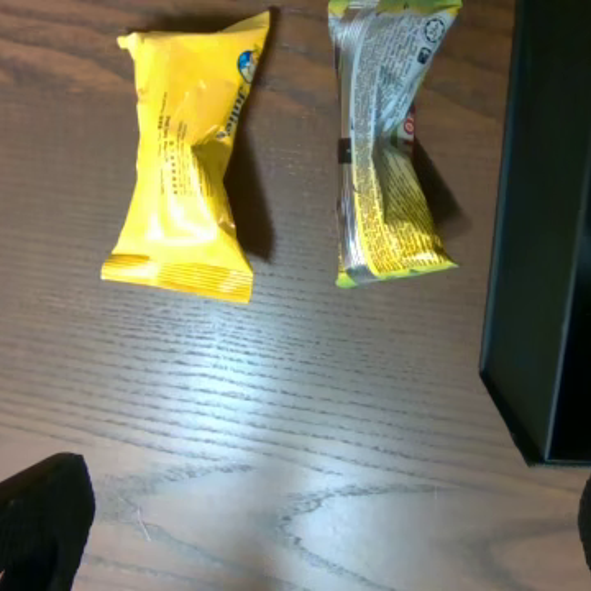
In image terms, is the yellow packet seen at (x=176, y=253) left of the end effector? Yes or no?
yes
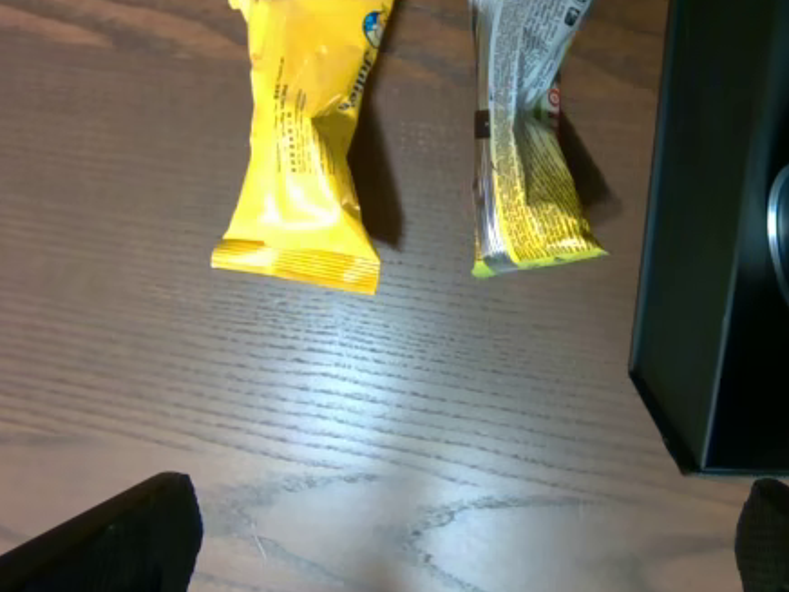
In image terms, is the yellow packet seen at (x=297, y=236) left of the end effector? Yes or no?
yes
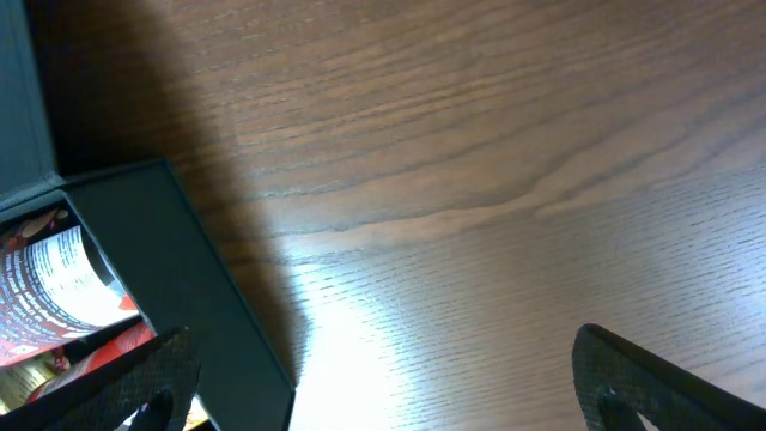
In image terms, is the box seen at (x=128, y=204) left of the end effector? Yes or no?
yes
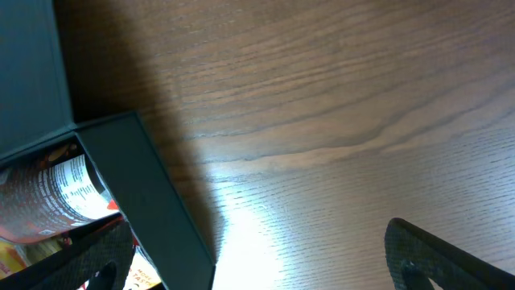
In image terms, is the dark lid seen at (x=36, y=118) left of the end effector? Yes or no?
yes
